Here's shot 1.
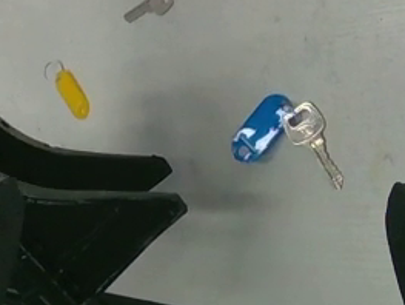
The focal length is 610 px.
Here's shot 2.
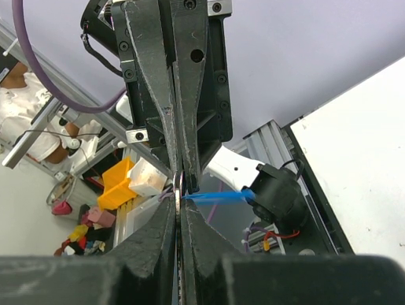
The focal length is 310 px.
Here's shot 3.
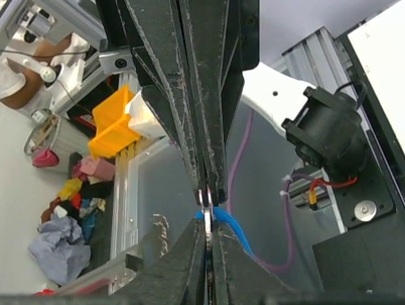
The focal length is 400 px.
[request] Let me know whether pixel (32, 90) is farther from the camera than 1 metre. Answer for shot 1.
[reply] no
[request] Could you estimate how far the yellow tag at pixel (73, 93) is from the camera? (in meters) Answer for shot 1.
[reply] 0.508 metres.
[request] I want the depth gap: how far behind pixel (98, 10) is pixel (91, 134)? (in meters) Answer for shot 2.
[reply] 1.172 metres more distance.
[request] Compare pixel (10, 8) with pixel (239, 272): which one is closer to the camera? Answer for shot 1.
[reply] I'd say pixel (239, 272).
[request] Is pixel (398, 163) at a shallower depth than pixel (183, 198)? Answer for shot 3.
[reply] yes
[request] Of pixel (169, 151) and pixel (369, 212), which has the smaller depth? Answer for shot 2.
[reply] Pixel (169, 151) is the nearer one.
